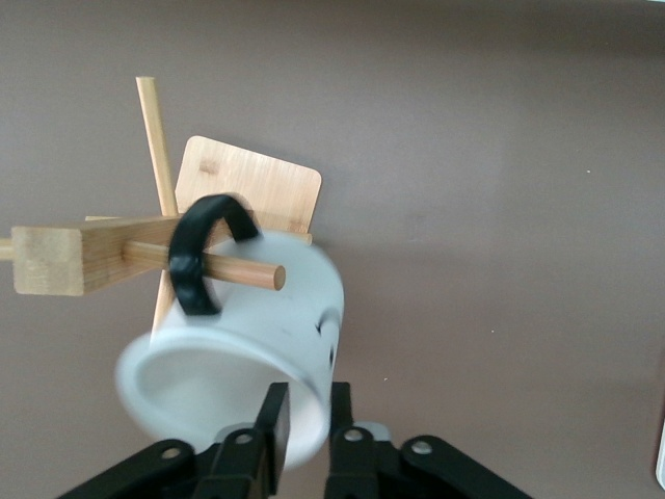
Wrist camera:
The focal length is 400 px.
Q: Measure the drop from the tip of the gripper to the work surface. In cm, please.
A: Approx. 32.8 cm.
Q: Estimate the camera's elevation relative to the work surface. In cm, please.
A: Approx. 48.4 cm.
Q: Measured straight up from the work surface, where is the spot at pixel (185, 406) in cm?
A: Approx. 31.3 cm.
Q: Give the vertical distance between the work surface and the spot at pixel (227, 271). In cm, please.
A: Approx. 32.7 cm.
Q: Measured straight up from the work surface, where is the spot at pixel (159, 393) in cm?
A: Approx. 31.8 cm.
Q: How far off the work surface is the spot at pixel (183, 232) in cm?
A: Approx. 33.2 cm.
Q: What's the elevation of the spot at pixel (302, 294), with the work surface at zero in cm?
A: Approx. 29.3 cm.
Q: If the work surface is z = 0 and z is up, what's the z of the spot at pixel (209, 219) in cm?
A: Approx. 32.7 cm.
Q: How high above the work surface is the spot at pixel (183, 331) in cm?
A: Approx. 33.6 cm.
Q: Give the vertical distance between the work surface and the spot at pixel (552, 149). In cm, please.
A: Approx. 0.0 cm.
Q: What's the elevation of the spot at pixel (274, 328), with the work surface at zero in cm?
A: Approx. 32.2 cm.
